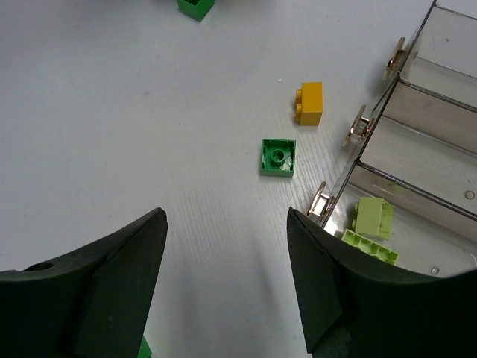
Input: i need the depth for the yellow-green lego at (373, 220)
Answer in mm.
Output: 240 mm
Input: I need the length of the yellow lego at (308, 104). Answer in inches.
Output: 1.6 in
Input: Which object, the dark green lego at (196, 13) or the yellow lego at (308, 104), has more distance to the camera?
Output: the dark green lego
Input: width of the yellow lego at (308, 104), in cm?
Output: 2.7 cm
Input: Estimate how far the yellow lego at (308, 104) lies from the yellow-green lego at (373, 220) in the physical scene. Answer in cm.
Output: 12.0 cm
